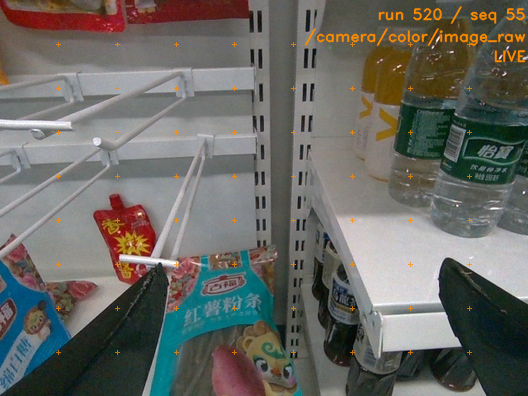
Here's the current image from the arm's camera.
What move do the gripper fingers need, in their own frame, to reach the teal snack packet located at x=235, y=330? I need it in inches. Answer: 2.4 left, then 12.6 down, then 9.5 forward
